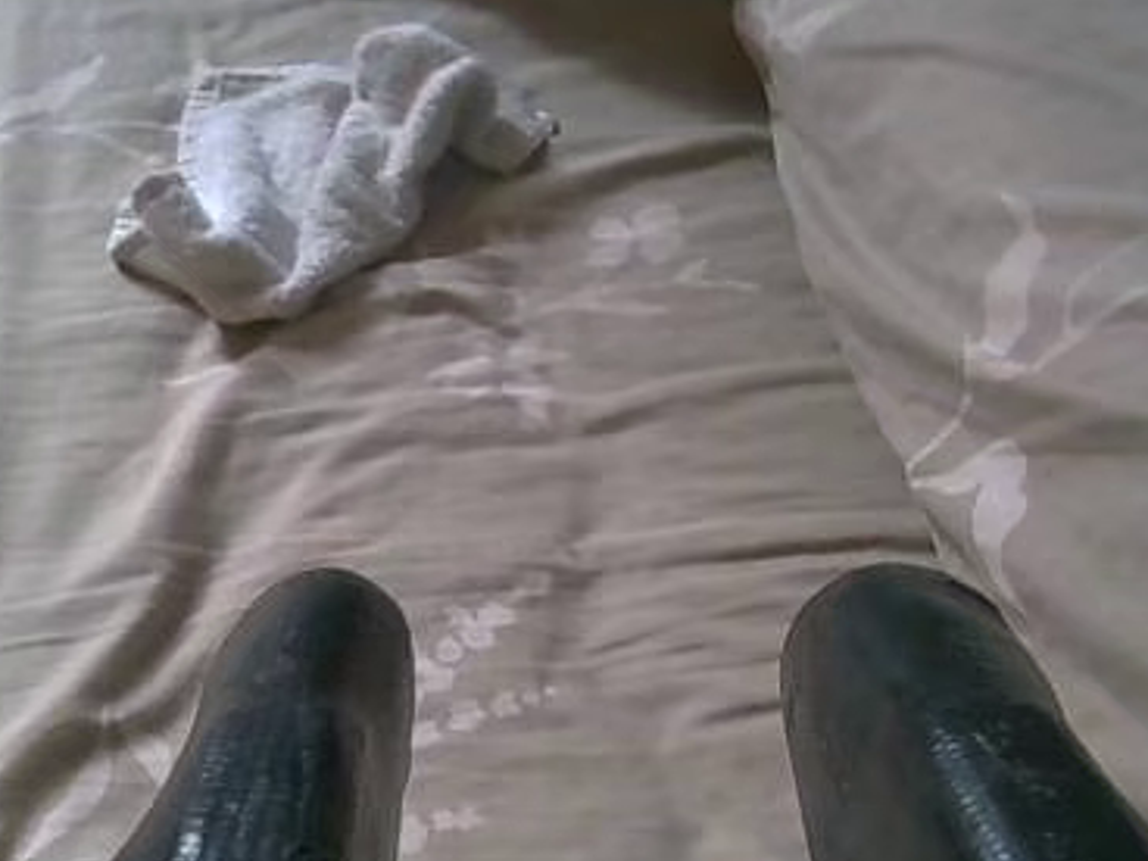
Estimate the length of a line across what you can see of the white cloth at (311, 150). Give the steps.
Real span ≈ 17.9 cm
Opposite edges: (129, 270), (463, 51)
Apparent span = √((463 - 129)² + (270 - 51)²) = 399 px
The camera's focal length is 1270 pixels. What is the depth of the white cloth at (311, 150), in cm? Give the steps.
Distance from the camera = focal length · real span / apparent span = 1270 · 17.9 / 399 = 57.0 cm
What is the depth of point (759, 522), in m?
0.46
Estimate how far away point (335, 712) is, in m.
0.08
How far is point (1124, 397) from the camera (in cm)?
33.0
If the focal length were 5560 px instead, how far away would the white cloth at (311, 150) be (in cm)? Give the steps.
Distance from the camera = focal length · real span / apparent span = 5560 · 17.9 / 399 = 249.4 cm
